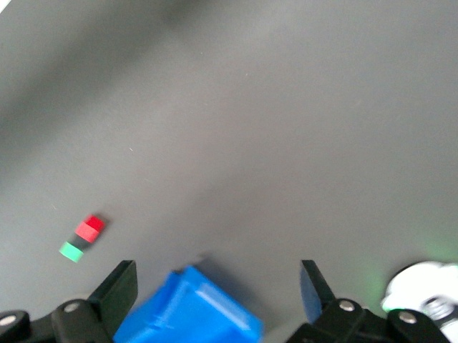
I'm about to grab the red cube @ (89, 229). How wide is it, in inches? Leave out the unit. 1.7
